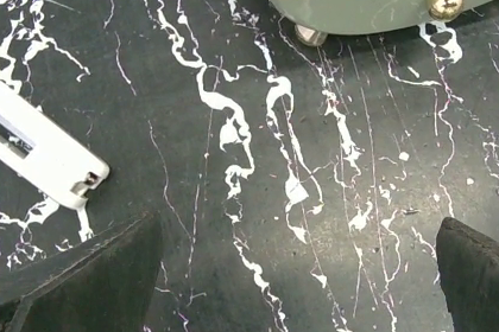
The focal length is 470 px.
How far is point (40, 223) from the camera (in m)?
0.32
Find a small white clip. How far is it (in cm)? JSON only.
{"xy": [52, 161], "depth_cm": 29.7}
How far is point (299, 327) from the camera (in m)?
0.30
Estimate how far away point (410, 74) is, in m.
0.34
